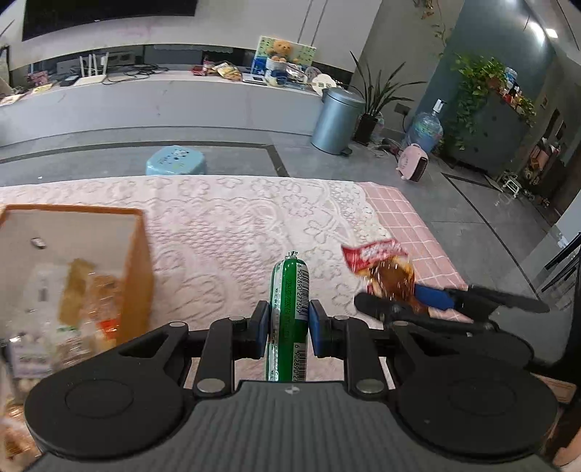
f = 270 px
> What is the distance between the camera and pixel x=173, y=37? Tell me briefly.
Depth: 1.20 m.
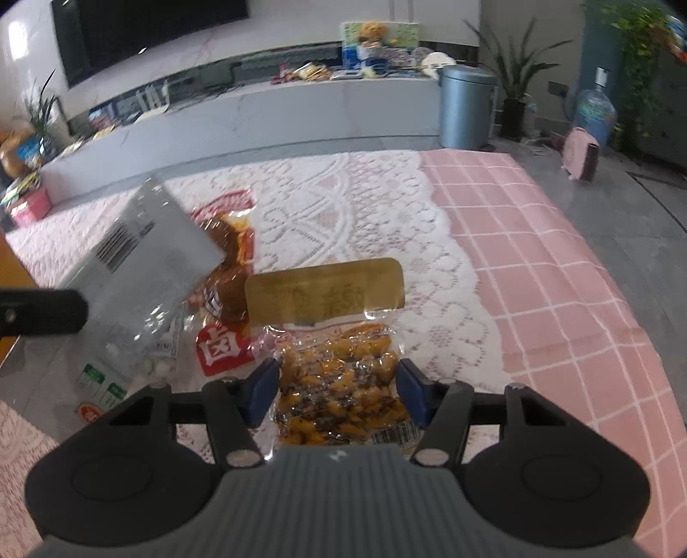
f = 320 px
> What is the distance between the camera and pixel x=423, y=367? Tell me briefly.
Depth: 0.18 m.
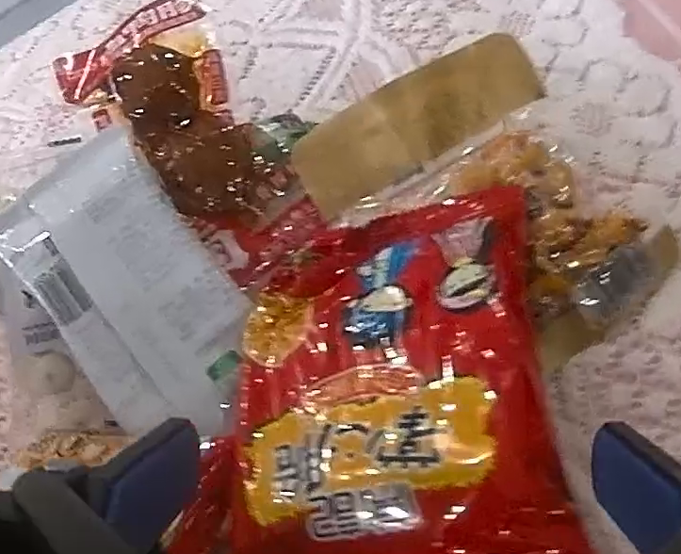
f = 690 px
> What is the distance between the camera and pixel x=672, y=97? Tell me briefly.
Depth: 0.23 m.
